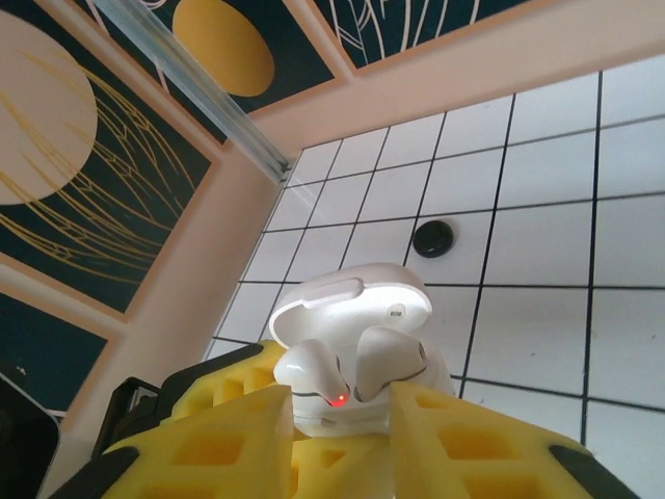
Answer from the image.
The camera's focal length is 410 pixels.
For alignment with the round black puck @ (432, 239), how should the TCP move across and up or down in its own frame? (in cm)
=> It's 11.5cm to the right and 12.8cm down in the gripper's frame.
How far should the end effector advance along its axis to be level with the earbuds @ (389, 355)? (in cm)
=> 1.1cm in the pointing direction.
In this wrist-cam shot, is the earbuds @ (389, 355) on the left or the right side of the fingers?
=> Easy: right.
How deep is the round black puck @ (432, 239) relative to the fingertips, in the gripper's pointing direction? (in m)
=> 0.372m.
